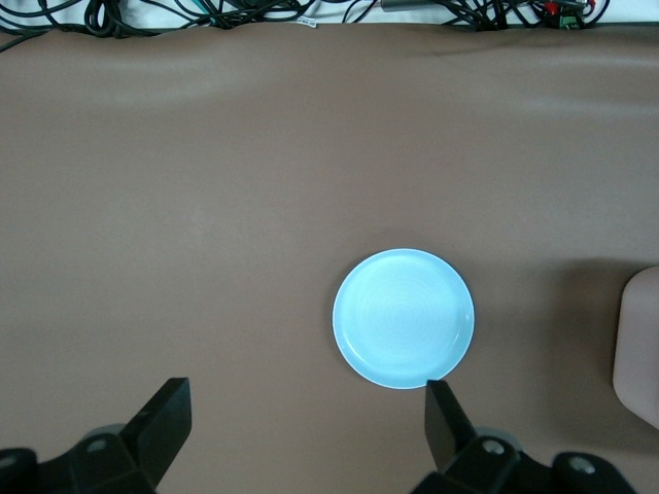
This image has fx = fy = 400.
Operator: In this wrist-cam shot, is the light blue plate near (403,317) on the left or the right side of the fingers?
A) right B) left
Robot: A)
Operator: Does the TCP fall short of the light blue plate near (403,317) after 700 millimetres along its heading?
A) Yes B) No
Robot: B)
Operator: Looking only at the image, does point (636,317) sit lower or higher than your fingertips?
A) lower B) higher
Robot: B)
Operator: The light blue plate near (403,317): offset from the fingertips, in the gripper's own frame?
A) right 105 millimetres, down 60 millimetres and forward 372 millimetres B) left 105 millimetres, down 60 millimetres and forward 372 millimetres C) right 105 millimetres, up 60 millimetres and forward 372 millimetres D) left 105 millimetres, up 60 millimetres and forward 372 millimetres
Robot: A)
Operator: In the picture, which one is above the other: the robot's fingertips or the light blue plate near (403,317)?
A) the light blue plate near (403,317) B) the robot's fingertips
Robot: A)
